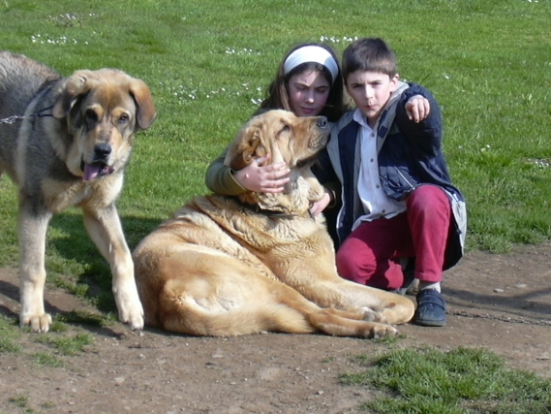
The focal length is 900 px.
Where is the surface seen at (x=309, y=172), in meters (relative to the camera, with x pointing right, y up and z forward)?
(0.22, 0.23, 5.95)

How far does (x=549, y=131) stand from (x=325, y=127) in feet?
17.8

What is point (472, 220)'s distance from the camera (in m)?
7.48

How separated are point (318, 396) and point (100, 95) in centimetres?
201

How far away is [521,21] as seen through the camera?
57.4 ft

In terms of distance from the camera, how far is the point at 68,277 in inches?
237

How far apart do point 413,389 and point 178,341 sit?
143 centimetres

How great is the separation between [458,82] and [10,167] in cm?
835

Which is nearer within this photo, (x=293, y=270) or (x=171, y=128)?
(x=293, y=270)

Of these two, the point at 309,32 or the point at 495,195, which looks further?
the point at 309,32

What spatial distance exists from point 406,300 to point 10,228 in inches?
125

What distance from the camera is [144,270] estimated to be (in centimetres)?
542

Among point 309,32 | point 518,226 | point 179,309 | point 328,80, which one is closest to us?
point 179,309

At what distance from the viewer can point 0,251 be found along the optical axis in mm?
6328

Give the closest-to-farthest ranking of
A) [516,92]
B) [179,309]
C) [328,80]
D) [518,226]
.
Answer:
[179,309] < [328,80] < [518,226] < [516,92]

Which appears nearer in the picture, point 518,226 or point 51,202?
point 51,202

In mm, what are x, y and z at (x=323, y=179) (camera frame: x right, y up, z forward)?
(337, 189, 6243)

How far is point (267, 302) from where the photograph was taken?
5170 mm

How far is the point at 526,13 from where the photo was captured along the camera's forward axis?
18376 mm

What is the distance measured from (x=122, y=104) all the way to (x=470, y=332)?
2361 millimetres

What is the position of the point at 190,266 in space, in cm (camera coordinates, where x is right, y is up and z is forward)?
(-50, -35, 524)

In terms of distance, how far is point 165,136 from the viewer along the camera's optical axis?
9.90 meters

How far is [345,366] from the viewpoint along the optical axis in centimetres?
454
